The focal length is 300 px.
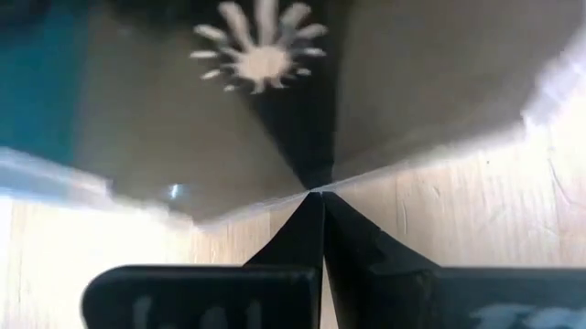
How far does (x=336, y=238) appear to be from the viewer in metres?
0.08

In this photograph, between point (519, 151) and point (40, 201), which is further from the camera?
point (40, 201)

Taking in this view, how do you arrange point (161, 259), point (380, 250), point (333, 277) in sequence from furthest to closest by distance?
point (161, 259), point (333, 277), point (380, 250)

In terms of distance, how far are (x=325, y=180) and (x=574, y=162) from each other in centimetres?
7.5

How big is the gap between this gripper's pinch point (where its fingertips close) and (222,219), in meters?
0.04

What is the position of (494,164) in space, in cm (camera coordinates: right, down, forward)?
(6.3, 0.1, 9.1)

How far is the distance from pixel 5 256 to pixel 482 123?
211 millimetres

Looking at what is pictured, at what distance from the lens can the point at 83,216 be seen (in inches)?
5.18

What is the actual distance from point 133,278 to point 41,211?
0.481 feet

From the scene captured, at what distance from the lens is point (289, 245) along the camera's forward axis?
0.220 feet

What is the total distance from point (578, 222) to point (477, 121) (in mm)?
40

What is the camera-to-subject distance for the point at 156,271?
1.32 inches

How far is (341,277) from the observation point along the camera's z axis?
7.8 cm

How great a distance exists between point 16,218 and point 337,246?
0.16 metres

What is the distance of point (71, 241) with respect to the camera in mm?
132

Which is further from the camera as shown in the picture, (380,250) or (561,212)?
(561,212)

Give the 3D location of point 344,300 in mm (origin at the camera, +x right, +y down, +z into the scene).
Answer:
(14, 35, 75)

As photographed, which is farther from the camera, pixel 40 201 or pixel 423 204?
pixel 40 201

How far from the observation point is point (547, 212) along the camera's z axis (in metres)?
0.09

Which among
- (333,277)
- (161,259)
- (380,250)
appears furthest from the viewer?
(161,259)

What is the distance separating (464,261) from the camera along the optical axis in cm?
9.1

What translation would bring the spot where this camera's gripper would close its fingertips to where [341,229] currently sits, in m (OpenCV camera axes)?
(0.002, -0.001, -0.032)

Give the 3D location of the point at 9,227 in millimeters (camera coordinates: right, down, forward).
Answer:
(-137, 32, 142)

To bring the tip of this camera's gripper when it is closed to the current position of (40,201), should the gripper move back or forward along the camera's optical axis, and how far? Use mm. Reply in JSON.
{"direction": "forward", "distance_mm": 29}

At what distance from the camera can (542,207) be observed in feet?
0.29

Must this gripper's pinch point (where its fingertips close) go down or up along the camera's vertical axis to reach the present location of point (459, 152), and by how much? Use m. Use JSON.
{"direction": "up", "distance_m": 0.022}

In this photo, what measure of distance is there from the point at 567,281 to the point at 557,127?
7.6cm
